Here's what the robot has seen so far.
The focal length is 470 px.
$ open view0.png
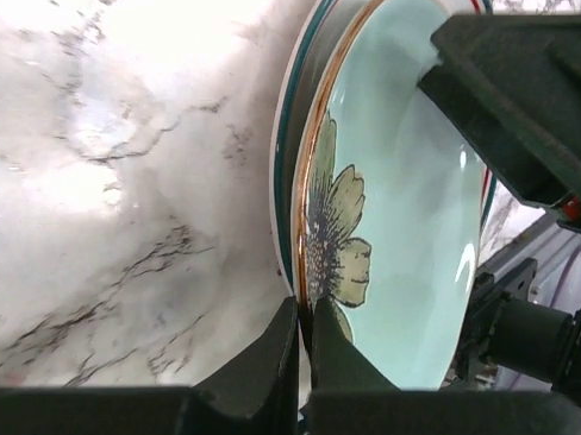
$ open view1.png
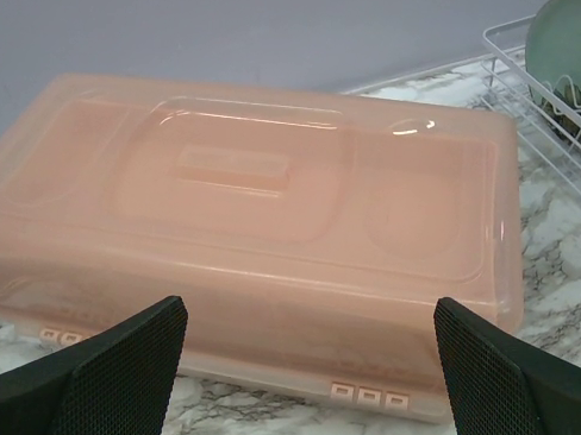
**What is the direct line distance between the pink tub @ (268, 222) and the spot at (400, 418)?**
241 mm.

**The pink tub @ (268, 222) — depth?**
312 mm.

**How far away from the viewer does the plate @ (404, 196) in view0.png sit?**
243 mm.

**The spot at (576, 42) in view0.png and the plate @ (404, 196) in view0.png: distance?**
114 mm.

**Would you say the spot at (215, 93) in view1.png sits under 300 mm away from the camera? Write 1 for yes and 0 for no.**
0

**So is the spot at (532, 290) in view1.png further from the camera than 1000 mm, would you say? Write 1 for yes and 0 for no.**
0

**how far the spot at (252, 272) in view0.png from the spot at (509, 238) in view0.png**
298 mm.

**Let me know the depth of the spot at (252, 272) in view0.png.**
201 mm.

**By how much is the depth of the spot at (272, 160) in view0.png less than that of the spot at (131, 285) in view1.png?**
140 mm.

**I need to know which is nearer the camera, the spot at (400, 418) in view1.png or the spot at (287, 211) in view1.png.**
The spot at (287, 211) in view1.png.

